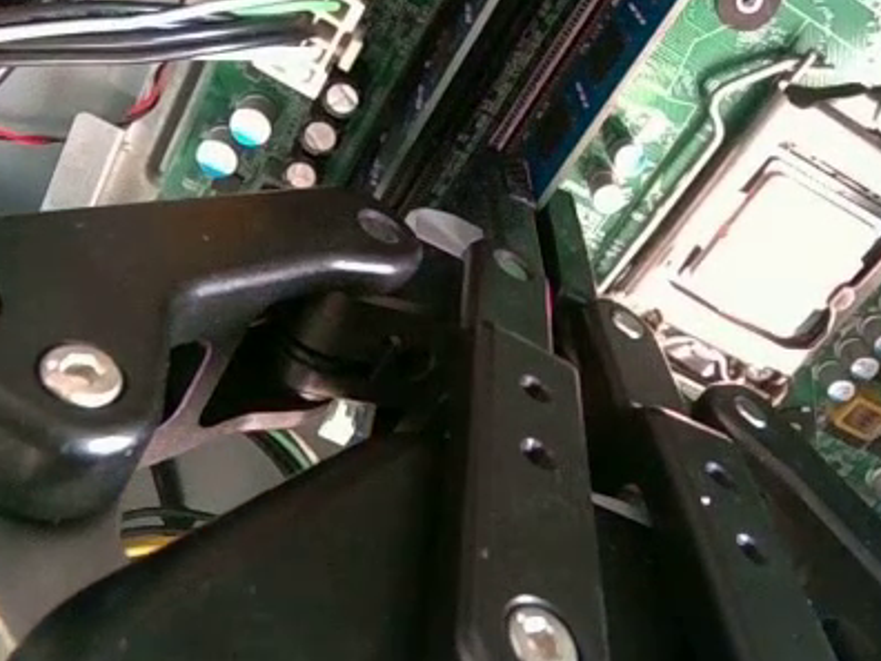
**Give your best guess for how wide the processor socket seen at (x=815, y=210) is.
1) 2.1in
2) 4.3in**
1

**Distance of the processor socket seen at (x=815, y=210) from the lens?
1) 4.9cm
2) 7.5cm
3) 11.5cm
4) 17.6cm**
4

